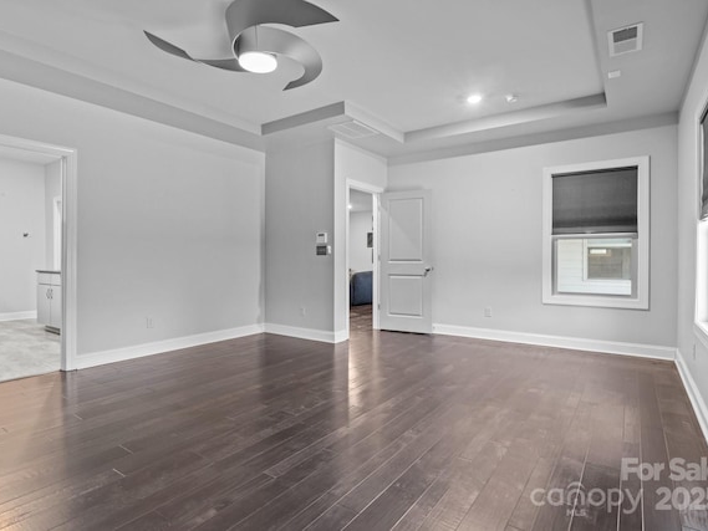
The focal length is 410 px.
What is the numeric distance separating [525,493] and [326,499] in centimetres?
96

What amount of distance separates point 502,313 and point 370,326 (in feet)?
6.96

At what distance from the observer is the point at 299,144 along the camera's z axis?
18.8 ft

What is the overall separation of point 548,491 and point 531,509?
0.65 feet

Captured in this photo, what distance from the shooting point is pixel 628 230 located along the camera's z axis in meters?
4.81

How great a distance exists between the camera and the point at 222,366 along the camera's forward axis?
4.30m

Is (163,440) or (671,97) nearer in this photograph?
(163,440)

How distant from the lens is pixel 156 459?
2317 mm

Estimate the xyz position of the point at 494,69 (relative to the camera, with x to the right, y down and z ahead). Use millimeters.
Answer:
(1288, -1800, 3797)

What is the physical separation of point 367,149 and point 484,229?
6.60ft

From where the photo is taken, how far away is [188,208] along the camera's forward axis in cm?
523

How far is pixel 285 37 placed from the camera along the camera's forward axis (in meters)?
3.17

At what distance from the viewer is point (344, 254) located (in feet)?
18.4

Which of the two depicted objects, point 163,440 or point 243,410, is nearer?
point 163,440

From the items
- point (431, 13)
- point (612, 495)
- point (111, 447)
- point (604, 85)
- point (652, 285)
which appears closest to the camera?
point (612, 495)

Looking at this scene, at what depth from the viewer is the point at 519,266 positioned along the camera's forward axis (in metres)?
5.44

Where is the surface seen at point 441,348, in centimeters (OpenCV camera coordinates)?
(107, 102, 508)

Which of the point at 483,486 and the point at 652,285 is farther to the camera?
the point at 652,285

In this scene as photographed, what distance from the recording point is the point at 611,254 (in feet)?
16.4

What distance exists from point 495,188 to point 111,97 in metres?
4.63

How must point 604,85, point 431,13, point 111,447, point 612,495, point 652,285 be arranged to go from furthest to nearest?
point 652,285
point 604,85
point 431,13
point 111,447
point 612,495

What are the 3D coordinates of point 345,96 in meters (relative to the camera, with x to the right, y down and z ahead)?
(-0.09, -1.79, 4.39)

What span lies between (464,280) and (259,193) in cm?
326
